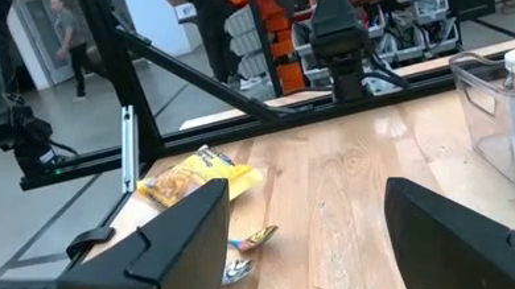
the yellow ramen packet side-to-side offset (m)	left: 0.086
the yellow ramen packet depth from viewpoint (m)	0.539
